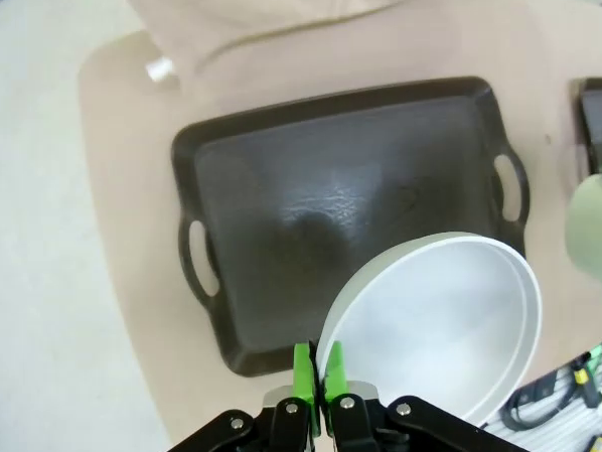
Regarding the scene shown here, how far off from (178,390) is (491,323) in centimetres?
37.9

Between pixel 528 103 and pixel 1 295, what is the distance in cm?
81.0

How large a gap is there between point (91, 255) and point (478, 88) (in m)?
0.537

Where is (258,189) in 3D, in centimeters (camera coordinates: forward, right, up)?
(40.7, -4.8, 4.1)

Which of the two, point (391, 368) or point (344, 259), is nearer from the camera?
point (391, 368)

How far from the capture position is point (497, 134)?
0.456 m

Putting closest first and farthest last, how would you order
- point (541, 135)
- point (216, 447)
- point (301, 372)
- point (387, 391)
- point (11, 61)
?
point (216, 447) → point (301, 372) → point (387, 391) → point (11, 61) → point (541, 135)

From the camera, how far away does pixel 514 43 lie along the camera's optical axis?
449 millimetres

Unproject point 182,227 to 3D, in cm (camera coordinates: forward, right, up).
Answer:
(39.6, -13.3, -0.1)

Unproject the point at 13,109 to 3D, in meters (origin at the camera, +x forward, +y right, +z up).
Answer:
(0.361, -0.382, 0.158)

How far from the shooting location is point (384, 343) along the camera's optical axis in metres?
0.171

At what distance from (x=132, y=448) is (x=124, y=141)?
42.0 cm

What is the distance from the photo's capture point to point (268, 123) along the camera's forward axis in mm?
403

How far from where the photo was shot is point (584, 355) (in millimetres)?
585

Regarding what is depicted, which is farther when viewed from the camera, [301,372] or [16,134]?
[16,134]

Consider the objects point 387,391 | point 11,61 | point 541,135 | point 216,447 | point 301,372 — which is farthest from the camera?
point 541,135

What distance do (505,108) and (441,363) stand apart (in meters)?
0.429

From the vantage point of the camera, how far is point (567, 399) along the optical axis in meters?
0.625

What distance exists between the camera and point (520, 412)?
61.1 cm

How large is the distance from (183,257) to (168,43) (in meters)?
0.259

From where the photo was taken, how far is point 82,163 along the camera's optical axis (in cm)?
38.1

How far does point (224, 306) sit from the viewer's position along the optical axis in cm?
40.8

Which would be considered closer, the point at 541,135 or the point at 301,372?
the point at 301,372
